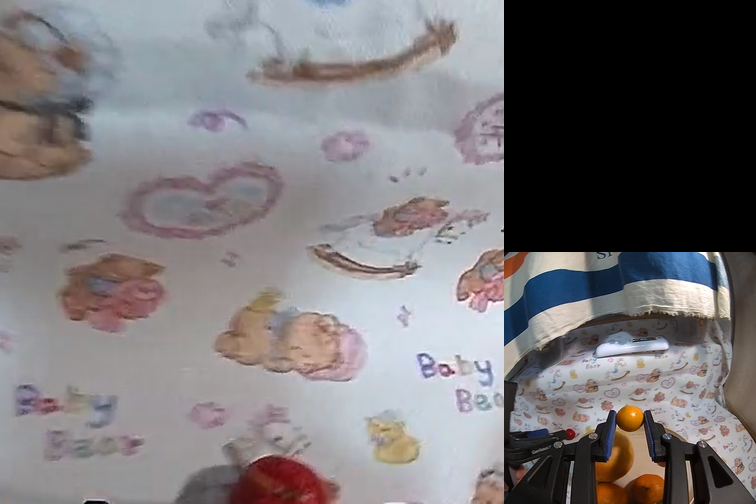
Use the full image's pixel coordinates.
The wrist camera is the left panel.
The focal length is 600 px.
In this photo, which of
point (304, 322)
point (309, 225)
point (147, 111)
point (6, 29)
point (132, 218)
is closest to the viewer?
point (6, 29)

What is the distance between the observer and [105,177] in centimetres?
12.2

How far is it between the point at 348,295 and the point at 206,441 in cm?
6.6

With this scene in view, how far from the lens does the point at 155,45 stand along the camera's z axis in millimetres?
101

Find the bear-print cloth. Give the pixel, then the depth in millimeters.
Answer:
[147, 202], 132 millimeters

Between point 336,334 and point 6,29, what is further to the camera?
point 336,334

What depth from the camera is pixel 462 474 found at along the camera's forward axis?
16.9 centimetres

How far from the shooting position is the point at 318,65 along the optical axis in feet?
0.364

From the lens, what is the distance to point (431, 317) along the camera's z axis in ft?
0.670

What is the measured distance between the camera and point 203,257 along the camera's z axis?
163 millimetres

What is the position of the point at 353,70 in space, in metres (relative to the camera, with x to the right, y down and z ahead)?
(0.020, -0.036, 0.113)

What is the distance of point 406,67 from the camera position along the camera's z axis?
0.114 m

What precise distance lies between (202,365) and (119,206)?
0.070m

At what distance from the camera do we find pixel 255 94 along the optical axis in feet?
0.374

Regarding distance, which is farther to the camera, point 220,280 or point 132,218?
point 220,280

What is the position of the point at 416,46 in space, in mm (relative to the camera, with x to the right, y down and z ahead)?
(32, -42, 110)

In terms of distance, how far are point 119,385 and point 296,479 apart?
2.46 inches

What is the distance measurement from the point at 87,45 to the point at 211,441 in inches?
4.52
